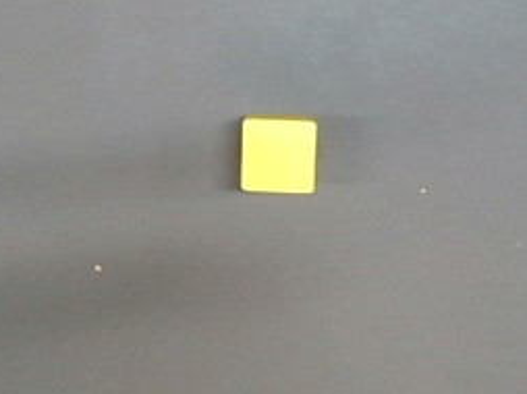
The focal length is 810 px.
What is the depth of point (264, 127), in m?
0.54
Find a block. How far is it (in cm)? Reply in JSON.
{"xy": [279, 156], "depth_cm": 54.0}
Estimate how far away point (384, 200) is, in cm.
58.4
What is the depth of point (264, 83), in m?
0.58
